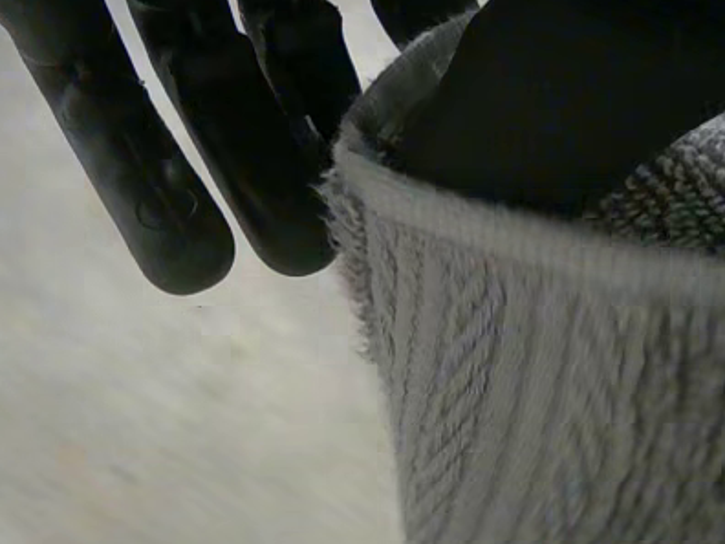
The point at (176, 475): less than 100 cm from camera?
yes
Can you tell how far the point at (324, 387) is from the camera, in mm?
615 mm
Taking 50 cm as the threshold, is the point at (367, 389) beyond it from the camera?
yes
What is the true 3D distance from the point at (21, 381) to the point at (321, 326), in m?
0.271 m
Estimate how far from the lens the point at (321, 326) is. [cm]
64.4 cm
